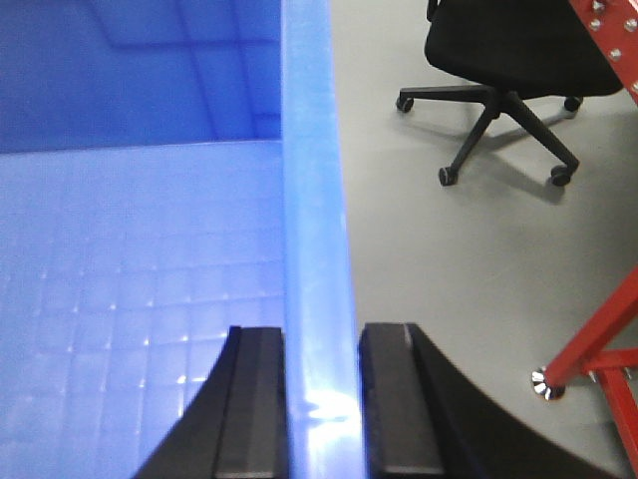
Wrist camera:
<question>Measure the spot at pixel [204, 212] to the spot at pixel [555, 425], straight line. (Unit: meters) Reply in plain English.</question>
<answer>Straight-line distance, the spot at pixel [204, 212] to the spot at pixel [555, 425]: 1.12m.</answer>
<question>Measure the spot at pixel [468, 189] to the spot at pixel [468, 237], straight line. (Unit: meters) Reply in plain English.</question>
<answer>Straight-line distance, the spot at pixel [468, 189] to the spot at pixel [468, 237]: 0.16m.</answer>
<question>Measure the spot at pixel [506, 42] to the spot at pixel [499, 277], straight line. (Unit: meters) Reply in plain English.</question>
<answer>Straight-line distance, the spot at pixel [506, 42] to the spot at pixel [499, 277]: 0.64m.</answer>
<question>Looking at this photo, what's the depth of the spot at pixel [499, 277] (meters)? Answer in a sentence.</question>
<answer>The camera's distance to the spot at pixel [499, 277] comes out to 1.36m.</answer>
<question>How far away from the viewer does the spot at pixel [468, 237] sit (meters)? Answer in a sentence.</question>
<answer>The camera's distance to the spot at pixel [468, 237] comes out to 1.43m.</answer>
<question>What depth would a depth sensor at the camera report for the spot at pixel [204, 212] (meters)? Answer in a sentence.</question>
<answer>From where the picture was taken, the spot at pixel [204, 212] is about 0.30m away.</answer>
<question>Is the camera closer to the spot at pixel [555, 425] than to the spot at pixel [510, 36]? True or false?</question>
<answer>true</answer>
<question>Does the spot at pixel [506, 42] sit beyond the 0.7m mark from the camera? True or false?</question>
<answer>true</answer>
